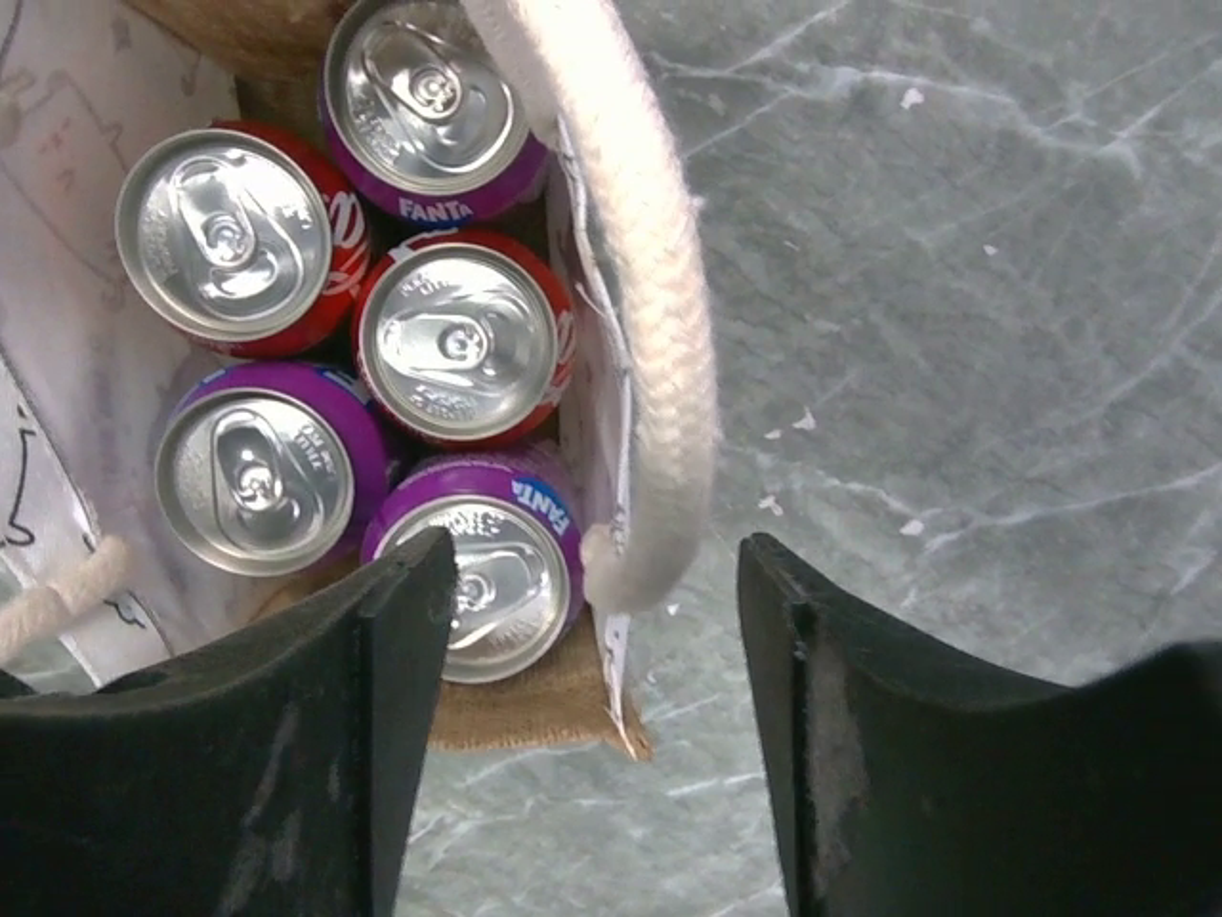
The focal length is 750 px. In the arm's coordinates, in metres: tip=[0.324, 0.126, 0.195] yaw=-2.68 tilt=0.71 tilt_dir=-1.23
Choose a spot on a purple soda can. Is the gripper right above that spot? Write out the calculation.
Purple soda can: at (503, 505)
Spot straight below the gripper: (609, 537)
Offset right in the image ≈ -0.024 m
Offset up in the image ≈ -0.008 m, after correcting for the viewing angle (in raw pixels, the point is above the landing spot)
Image right, in the arm's axes = (cos(yaw), sin(yaw)) = (cos(-2.68), sin(-2.68)) = (-0.895, -0.445)
Image up, in the arm's axes = (-sin(yaw), cos(yaw)) = (0.445, -0.895)
Move = offset right × image right + offset up × image up = -0.024 × (-0.895, -0.445) + (-0.008) × (0.445, -0.895) = (0.018, 0.018) m
New position = tip + move = (0.324, 0.126) + (0.018, 0.018) = (0.342, 0.144) m
Length of the move = √(0.018² + 0.018²) = 0.025 m
Lined up (within 0.02 m)? 0.025 ≥ 0.02, so no
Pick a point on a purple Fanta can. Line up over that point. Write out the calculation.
Purple Fanta can: at (273, 457)
Spot straight below the gripper: (609, 537)
Offset right in the image ≈ -0.087 m
Offset up in the image ≈ 0.004 m
Image right, in the arm's axes = (cos(yaw), sin(yaw)) = (cos(-2.68), sin(-2.68)) = (-0.895, -0.445)
Image up, in the arm's axes = (-sin(yaw), cos(yaw)) = (0.445, -0.895)
Move = offset right × image right + offset up × image up = -0.087 × (-0.895, -0.445) + 0.004 × (0.445, -0.895) = (0.080, 0.035) m
New position = tip + move = (0.324, 0.126) + (0.080, 0.035) = (0.404, 0.161) m
Length of the move = √(0.080² + 0.035²) = 0.087 m
Lined up to begin with (within 0.02 m)? 0.087 ≥ 0.02, so no
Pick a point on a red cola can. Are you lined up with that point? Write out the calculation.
Red cola can: at (239, 228)
Spot straight below the gripper: (609, 537)
Offset right in the image ≈ -0.092 m
Offset up in the image ≈ 0.066 m
Image right, in the arm's axes = (cos(yaw), sin(yaw)) = (cos(-2.68), sin(-2.68)) = (-0.895, -0.445)
Image up, in the arm's axes = (-sin(yaw), cos(yaw)) = (0.445, -0.895)
Move = offset right × image right + offset up × image up = -0.092 × (-0.895, -0.445) + 0.066 × (0.445, -0.895) = (0.112, -0.018) m
New position = tip + move = (0.324, 0.126) + (0.112, -0.018) = (0.436, 0.108) m
Length of the move = √(0.112² + (-0.018)²) = 0.113 m
Lined up (within 0.02 m)? 0.113 ≥ 0.02, so no
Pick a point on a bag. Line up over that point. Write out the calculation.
Bag: at (96, 373)
Spot straight below the gripper: (609, 537)
Offset right in the image ≈ -0.149 m
Offset up in the image ≈ 0.025 m
Image right, in the arm's axes = (cos(yaw), sin(yaw)) = (cos(-2.68), sin(-2.68)) = (-0.895, -0.445)
Image up, in the arm's axes = (-sin(yaw), cos(yaw)) = (0.445, -0.895)
Move = offset right × image right + offset up × image up = -0.149 × (-0.895, -0.445) + 0.025 × (0.445, -0.895) = (0.144, 0.044) m
New position = tip + move = (0.324, 0.126) + (0.144, 0.044) = (0.468, 0.170) m
Length of the move = √(0.144² + 0.044²) = 0.151 m
Lined up to begin with (within 0.02 m)? 0.151 ≥ 0.02, so no
